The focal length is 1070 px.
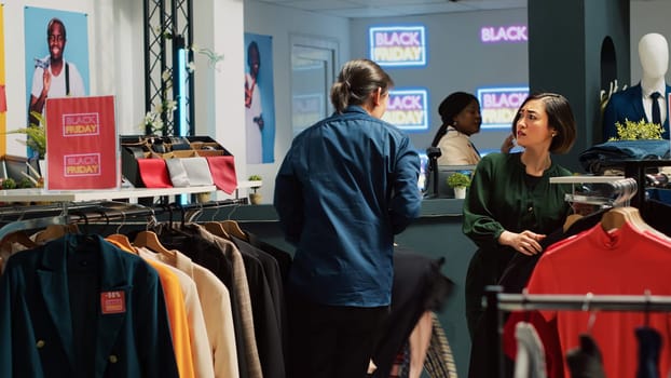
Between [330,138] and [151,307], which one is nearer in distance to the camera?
[151,307]

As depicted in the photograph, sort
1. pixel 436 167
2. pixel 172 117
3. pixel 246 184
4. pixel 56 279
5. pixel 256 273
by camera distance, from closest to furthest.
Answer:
pixel 56 279 → pixel 256 273 → pixel 246 184 → pixel 436 167 → pixel 172 117

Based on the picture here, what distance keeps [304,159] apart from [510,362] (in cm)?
115

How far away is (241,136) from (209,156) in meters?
5.12

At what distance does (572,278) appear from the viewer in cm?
254

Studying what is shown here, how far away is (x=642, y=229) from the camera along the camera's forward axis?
96.8 inches

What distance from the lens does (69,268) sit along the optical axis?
3.00 meters

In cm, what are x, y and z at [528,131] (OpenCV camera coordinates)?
(69, -21, 386)

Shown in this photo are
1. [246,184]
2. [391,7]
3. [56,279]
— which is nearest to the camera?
[56,279]

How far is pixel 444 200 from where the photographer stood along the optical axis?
5.64 meters

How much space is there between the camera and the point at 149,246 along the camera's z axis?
3359mm

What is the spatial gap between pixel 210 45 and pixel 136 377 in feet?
19.8

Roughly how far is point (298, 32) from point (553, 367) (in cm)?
1012

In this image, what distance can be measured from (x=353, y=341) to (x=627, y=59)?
18.9ft

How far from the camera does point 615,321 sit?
2.34m

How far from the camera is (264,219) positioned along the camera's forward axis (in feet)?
18.4

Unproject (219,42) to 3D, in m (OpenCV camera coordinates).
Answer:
(-0.95, -1.20, 8.82)

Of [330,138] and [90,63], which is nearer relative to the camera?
[330,138]

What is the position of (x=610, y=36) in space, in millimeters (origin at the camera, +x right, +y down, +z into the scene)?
(2032, -1130, 7945)

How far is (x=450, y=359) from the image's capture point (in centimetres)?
252

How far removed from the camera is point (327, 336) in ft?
12.1

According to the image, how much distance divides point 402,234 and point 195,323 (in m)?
2.56
